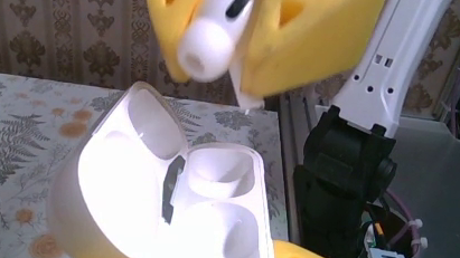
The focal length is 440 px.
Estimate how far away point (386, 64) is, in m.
0.414
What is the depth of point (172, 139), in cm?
10.5
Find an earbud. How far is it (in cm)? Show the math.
Location: (209, 41)
Endpoints: (194, 18), (240, 37)
Size in the image = √((240 − 194)² + (37 − 18)²) = 50 px
Actual size ≈ 1.0 cm
Distance from the camera = focal length × actual size ÷ size in the image = 440 × 1.0 ÷ 50 = 8.8 cm
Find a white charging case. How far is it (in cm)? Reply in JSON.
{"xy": [209, 257], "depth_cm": 7.9}
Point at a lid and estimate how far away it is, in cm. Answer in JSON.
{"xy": [104, 209], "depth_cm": 6.6}
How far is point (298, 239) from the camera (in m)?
0.499
